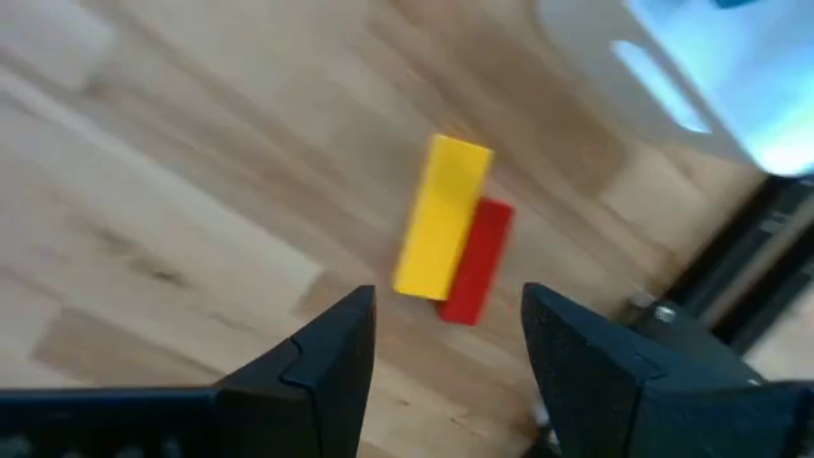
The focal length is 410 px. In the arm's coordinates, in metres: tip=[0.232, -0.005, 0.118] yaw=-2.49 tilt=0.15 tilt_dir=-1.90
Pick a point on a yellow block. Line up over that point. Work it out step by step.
Yellow block: pixel (443, 216)
Going straight down, the gripper lands at: (404, 198)
Offset right in the picture ≈ 0.021 m
Offset up in the picture ≈ -0.009 m
Picture right, in the arm's axes = (cos(yaw), sin(yaw)) = (cos(-2.49), sin(-2.49)) = (-0.795, -0.606)
Picture up, in the arm's axes = (-sin(yaw), cos(yaw)) = (0.606, -0.795)
Move = offset right * picture right + offset up * picture up = 0.021 * (-0.795, -0.606) + (-0.009) * (0.606, -0.795) = (-0.022, -0.006) m
New position = tip + move = (0.232, -0.005) + (-0.022, -0.006) = (0.210, -0.011) m
Distance to move = sqrt((-0.022)^2 + (-0.006)^2) = 0.023 m
Lined up to begin with (within 0.02 m)? 0.023 >= 0.02, so no
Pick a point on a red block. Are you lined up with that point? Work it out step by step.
Red block: pixel (476, 262)
Going straight down, the gripper lands at: (404, 198)
Offset right in the picture ≈ 0.041 m
Offset up in the picture ≈ -0.036 m
Picture right, in the arm's axes = (cos(yaw), sin(yaw)) = (cos(-2.49), sin(-2.49)) = (-0.795, -0.606)
Picture up, in the arm's axes = (-sin(yaw), cos(yaw)) = (0.606, -0.795)
Move = offset right * picture right + offset up * picture up = 0.041 * (-0.795, -0.606) + (-0.036) * (0.606, -0.795) = (-0.054, 0.004) m
New position = tip + move = (0.232, -0.005) + (-0.054, 0.004) = (0.178, -0.001) m
Distance to move = sqrt((-0.054)^2 + 0.004^2) = 0.054 m
Lined up (within 0.02 m)? 0.054 >= 0.02, so no
